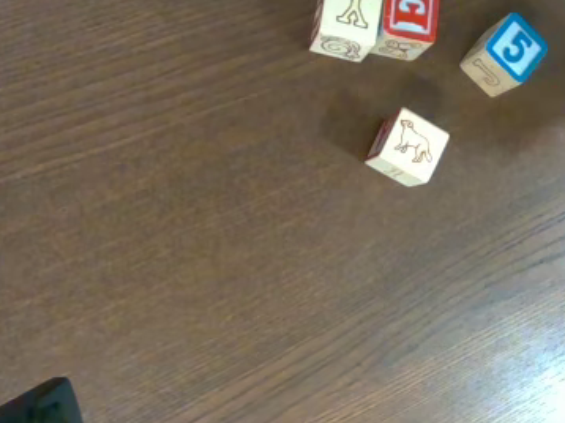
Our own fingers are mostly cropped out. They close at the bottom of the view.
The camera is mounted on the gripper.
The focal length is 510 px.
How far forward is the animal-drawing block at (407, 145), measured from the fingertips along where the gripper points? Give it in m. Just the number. 0.188
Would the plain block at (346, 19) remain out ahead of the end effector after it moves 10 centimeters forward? Yes
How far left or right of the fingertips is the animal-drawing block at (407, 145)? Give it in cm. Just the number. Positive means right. 3.9
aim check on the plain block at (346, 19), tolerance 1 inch No
